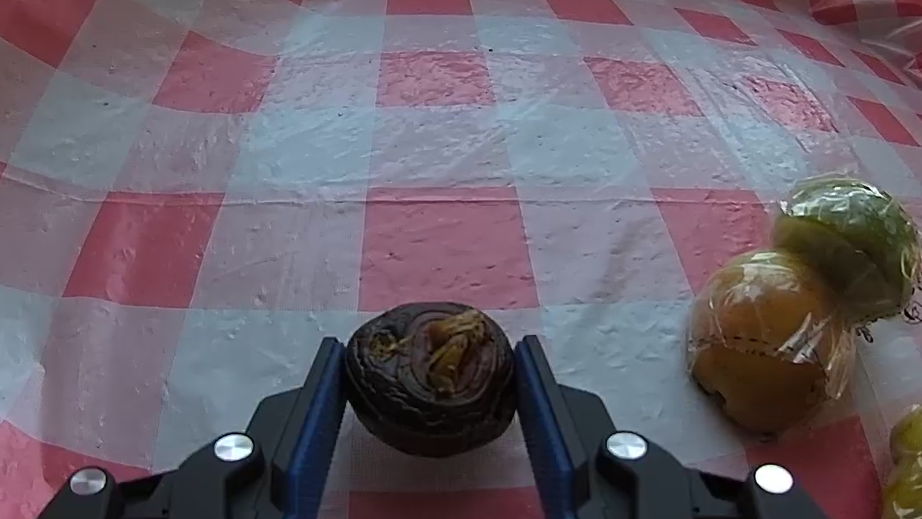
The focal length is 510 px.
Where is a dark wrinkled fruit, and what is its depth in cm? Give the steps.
Position in the image: (427, 370)
Edge pixels: (348, 387), (512, 372)
Size in the image = sqrt((512 - 348)^2 + (387 - 372)^2) = 165 px
True size ≈ 3.7 cm
Depth = focal length * true size / size in the image = 510 * 3.7 / 165 = 11.4 cm
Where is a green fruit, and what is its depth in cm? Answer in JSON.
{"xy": [837, 222], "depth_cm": 11.3}
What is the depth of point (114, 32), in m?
0.212
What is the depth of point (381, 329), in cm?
11.6
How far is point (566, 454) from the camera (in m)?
0.078
